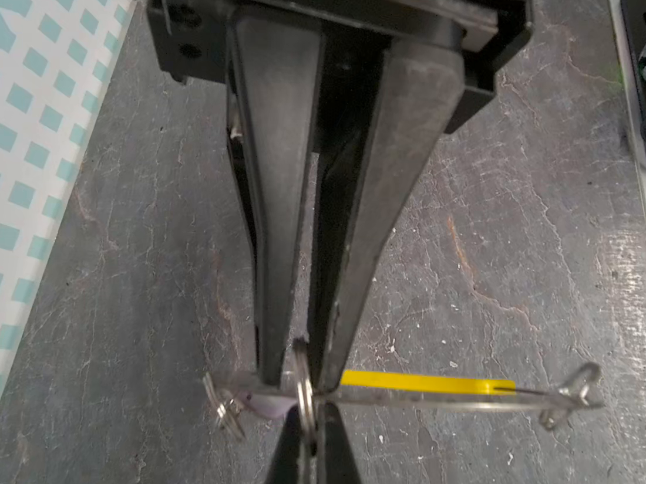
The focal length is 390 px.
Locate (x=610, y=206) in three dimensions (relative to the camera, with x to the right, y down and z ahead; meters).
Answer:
(0.259, -0.031, 0.362)

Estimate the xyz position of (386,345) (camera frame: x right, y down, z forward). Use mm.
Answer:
(60, 90, 388)

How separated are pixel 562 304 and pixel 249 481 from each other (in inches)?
12.70

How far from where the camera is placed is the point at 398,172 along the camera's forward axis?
9.5 centimetres

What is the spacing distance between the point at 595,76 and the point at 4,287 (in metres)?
0.767

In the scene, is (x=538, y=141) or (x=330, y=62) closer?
(x=330, y=62)

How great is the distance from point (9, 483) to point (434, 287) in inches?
20.67

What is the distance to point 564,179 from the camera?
37.9cm

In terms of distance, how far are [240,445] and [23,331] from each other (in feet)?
1.160

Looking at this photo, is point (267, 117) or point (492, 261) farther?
point (492, 261)

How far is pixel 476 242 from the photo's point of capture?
0.389 meters

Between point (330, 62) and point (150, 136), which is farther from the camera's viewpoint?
point (150, 136)

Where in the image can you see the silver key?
[225, 408]

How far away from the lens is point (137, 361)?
18.26 inches

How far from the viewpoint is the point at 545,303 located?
1.173 feet

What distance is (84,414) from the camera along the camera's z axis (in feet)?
1.527

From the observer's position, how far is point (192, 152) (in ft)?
1.738

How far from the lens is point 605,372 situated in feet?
1.090

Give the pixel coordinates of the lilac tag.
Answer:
(268, 402)
